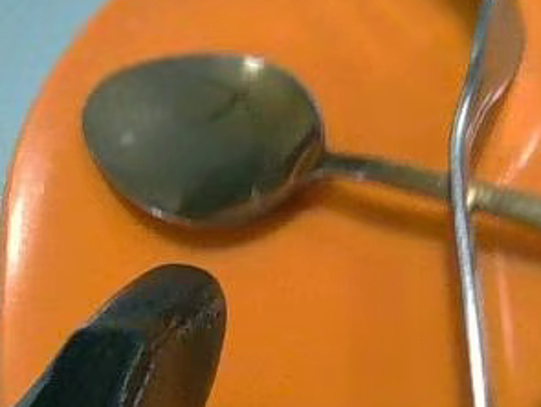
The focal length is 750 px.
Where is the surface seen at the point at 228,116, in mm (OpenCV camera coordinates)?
(-9, -19, 167)

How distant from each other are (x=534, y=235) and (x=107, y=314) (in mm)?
86

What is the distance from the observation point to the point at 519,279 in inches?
5.27

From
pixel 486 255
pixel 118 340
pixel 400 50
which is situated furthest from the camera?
pixel 400 50

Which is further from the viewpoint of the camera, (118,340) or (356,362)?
(356,362)

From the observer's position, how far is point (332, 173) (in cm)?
15.7

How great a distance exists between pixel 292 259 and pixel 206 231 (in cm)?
2.3

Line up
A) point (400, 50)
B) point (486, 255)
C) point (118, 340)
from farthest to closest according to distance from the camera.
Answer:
point (400, 50) > point (486, 255) > point (118, 340)

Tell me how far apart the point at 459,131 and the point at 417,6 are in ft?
0.16

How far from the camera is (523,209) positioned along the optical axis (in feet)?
0.44

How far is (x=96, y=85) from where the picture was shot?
0.20 m

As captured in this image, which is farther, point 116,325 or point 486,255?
point 486,255

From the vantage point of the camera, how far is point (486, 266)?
0.451 ft

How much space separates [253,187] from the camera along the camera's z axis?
6.24 inches

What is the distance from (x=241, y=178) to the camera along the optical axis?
0.525ft

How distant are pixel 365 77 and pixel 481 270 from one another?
0.06 m

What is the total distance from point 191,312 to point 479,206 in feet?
0.23

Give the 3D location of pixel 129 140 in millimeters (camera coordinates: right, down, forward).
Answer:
(-32, -14, 174)

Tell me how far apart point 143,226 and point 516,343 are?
3.60 inches

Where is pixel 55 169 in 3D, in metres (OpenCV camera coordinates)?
(-0.054, -0.008, 0.195)

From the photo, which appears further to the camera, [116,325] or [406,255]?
[406,255]

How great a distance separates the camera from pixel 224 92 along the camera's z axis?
0.17 m

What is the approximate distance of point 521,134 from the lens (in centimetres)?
14.9
